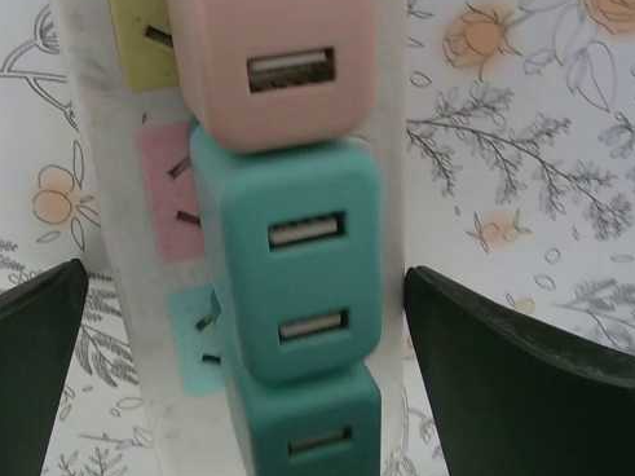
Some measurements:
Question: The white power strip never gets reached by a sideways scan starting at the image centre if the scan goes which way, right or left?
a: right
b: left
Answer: a

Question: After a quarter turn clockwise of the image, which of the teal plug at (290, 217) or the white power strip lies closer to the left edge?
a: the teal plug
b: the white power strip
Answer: b

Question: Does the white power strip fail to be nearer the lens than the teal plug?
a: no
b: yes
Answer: b

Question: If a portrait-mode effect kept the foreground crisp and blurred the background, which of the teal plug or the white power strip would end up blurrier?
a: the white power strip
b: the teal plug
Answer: a

